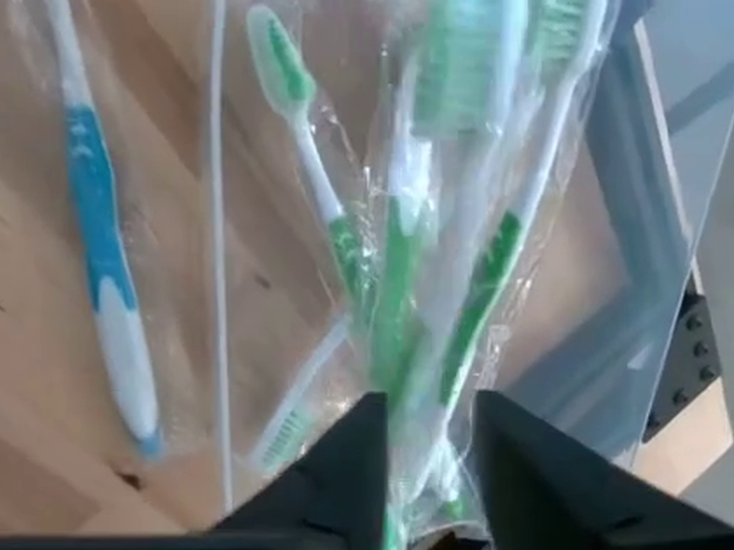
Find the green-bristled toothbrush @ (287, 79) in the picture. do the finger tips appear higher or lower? lower
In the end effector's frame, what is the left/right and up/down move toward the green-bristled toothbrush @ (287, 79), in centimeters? left 3.8 cm, up 6.2 cm
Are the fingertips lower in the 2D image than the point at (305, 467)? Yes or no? no
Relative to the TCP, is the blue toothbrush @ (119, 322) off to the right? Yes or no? no
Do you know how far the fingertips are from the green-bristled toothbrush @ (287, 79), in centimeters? 10.5 cm
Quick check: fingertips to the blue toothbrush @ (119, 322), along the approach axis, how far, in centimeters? 6.6 cm
